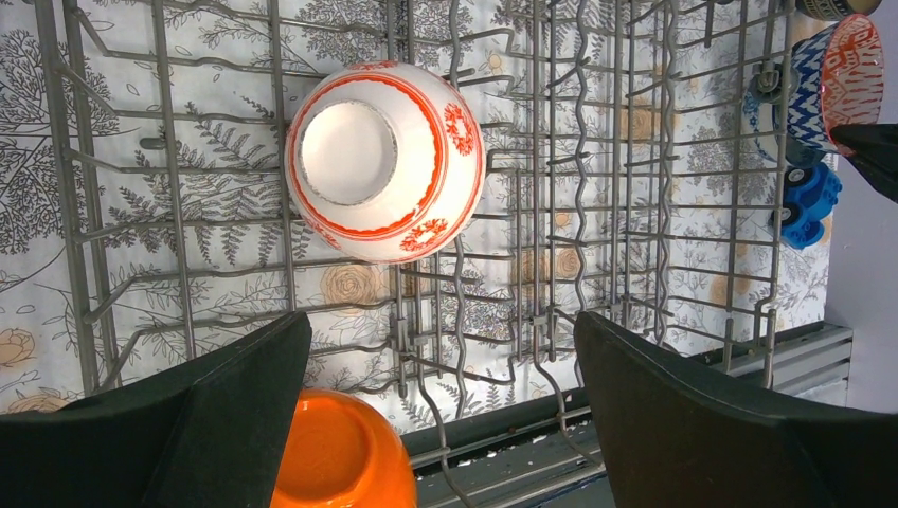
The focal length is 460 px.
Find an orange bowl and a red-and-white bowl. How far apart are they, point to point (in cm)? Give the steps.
Orange bowl: at (344, 463), depth ≈ 21.0 cm
Red-and-white bowl: at (384, 138), depth ≈ 20.2 cm
Difference across the image ≈ 15.0 cm
Depth difference = 21.0 - 20.2 = 0.8 cm
Distance = sqrt(difference across the image^2 + depth difference^2) = sqrt(15.0^2 + 0.8^2) = 15.0 cm
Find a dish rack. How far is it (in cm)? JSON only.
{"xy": [622, 163], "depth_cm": 40.3}
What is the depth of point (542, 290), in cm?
37.6
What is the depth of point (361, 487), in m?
0.20
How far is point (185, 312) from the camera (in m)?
0.26
